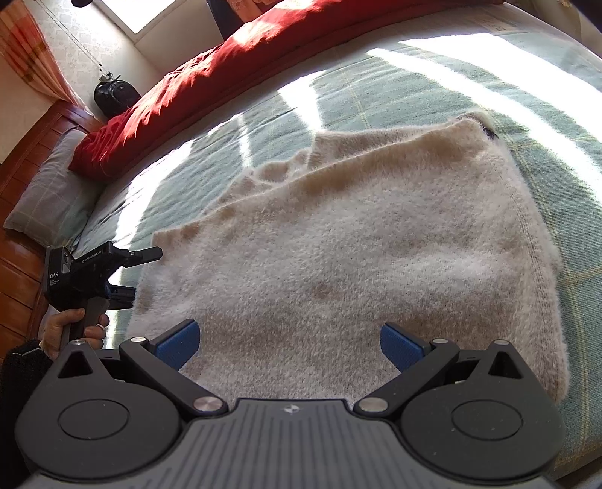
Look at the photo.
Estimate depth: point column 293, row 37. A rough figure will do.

about 57 centimeters

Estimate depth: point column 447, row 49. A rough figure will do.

about 36 centimeters

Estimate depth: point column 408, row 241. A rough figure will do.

about 20 centimeters

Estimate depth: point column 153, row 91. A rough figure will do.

about 93 centimeters

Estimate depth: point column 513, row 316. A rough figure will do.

about 13 centimeters

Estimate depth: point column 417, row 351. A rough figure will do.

about 9 centimeters

